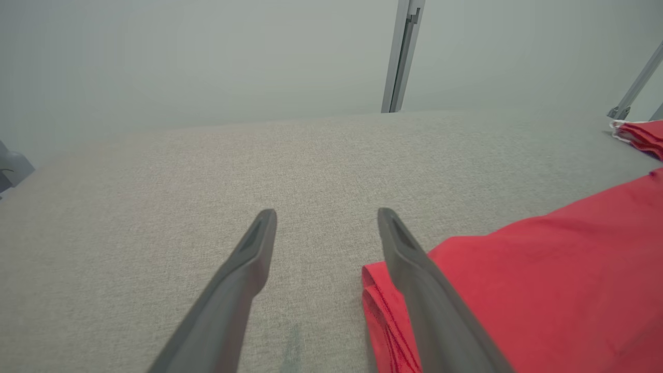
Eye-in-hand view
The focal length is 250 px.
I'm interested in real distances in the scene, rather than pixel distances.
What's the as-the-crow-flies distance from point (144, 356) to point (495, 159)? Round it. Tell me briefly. Estimated: 15 in.
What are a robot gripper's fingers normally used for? They are used for grasping and holding objects.
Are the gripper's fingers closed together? No, there is a wide gap between the two fingers.
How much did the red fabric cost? Can't tell from the photo.
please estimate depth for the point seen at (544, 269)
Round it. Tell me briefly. Approximately 7 in.
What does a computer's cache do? It keeps frequently used data close at hand so it can be accessed faster.
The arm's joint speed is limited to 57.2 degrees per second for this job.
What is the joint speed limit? The joint speed limit is 57.2 degrees per second.
